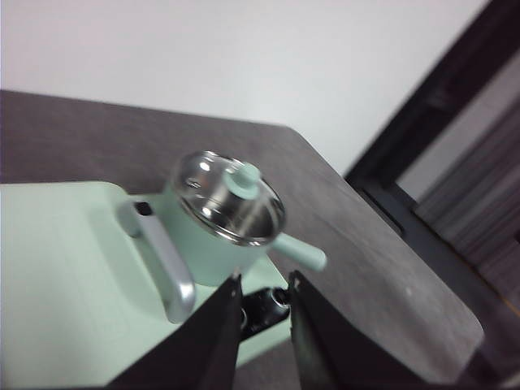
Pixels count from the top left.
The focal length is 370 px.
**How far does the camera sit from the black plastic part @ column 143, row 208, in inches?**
about 15.6 inches

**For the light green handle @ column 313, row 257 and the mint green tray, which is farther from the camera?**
the light green handle

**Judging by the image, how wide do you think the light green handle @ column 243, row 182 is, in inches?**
about 1.7 inches

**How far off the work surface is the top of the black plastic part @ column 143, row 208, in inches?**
about 4.9 inches

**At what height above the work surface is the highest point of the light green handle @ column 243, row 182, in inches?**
about 7.3 inches

